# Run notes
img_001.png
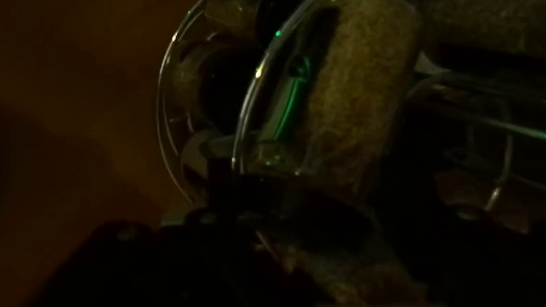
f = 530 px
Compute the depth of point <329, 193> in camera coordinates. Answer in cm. About 17.7 cm.
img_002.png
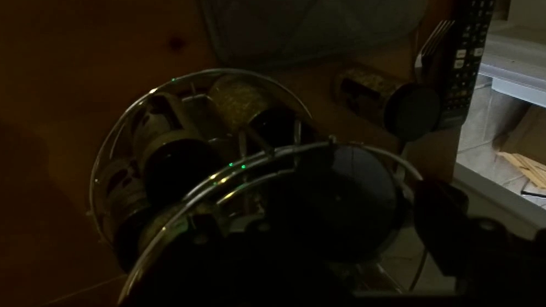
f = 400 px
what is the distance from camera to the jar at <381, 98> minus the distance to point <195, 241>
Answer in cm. About 19.9 cm.
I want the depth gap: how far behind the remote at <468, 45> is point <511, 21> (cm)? About 117.2 cm.
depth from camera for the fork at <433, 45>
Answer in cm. About 39.0 cm.
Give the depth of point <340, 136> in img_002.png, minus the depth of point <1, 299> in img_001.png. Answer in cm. 6.4 cm.
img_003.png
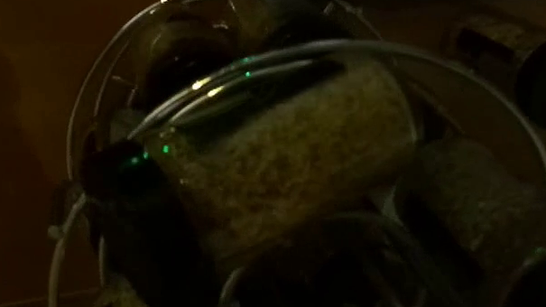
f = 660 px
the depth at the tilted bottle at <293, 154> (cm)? About 18.7 cm.
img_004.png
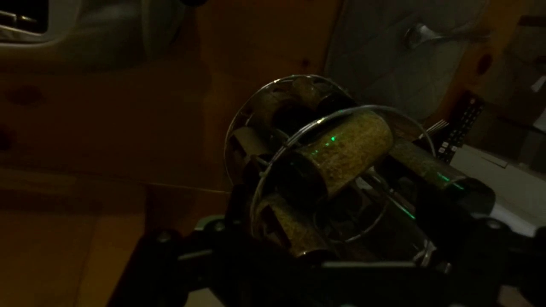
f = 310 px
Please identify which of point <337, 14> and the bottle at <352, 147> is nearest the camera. The bottle at <352, 147>.
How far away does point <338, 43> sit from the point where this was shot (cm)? About 38.2 cm.
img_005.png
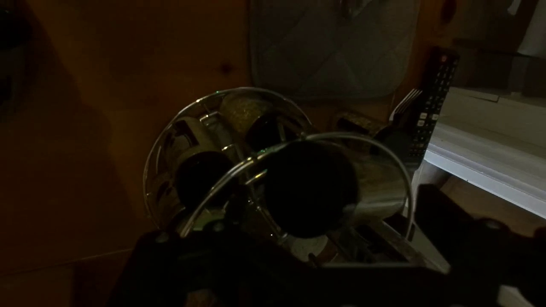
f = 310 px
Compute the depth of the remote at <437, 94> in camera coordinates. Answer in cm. About 40.9 cm.
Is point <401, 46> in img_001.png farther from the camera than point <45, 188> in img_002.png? No.
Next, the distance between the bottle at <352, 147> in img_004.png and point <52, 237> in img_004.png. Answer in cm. About 26.3 cm.
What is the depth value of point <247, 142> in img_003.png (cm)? About 18.6 cm.
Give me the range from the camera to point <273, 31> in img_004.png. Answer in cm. About 35.6 cm.
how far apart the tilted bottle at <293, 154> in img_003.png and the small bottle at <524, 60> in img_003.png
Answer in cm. About 18.0 cm.
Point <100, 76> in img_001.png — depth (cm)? About 32.1 cm.
